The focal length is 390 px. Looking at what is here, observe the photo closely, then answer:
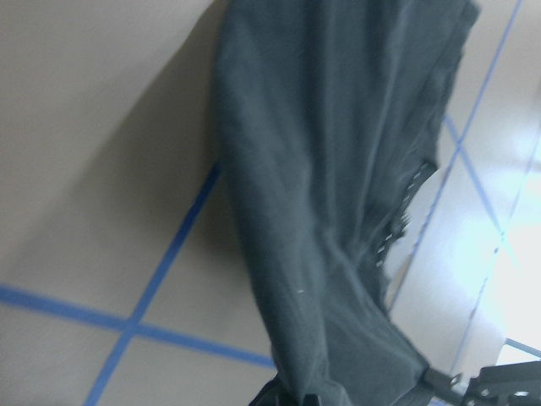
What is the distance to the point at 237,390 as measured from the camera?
0.391 m

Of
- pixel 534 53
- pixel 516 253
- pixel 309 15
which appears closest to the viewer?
pixel 309 15

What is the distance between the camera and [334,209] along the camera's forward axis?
38.6 centimetres

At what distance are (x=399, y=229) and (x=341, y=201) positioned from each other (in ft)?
0.552

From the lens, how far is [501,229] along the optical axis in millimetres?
902

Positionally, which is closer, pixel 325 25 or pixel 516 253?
pixel 325 25

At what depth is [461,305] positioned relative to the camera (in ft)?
2.687

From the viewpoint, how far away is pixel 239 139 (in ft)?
0.875

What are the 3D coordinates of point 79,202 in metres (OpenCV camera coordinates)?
(-0.123, -0.002, 0.252)

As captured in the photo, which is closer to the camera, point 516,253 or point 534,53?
point 534,53

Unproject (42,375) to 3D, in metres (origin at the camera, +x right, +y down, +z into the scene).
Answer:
(-0.150, 0.112, 0.258)

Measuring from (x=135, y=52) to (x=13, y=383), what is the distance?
0.739ft

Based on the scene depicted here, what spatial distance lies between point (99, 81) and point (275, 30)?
13.6 cm

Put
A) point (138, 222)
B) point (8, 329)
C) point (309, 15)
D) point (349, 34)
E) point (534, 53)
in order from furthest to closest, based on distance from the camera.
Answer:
1. point (534, 53)
2. point (349, 34)
3. point (309, 15)
4. point (138, 222)
5. point (8, 329)

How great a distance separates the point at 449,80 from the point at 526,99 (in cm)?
43.9

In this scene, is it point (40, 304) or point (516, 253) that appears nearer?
point (40, 304)

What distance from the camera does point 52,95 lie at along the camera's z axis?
230mm

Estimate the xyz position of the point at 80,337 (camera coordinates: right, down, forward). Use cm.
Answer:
(-13.1, 9.1, 27.0)

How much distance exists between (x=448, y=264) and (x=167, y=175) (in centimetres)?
60.4

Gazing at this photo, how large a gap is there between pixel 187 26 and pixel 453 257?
64.4cm

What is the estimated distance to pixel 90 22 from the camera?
234 millimetres

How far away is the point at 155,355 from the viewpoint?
31.5 centimetres

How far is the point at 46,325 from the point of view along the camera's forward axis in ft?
0.830
